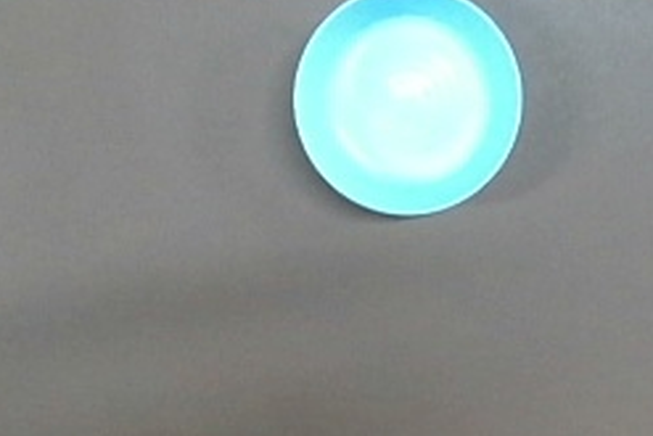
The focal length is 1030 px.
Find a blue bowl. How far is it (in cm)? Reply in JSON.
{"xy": [408, 85], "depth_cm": 56.7}
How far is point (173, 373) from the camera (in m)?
0.613
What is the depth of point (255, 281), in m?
0.602
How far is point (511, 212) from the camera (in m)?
0.591
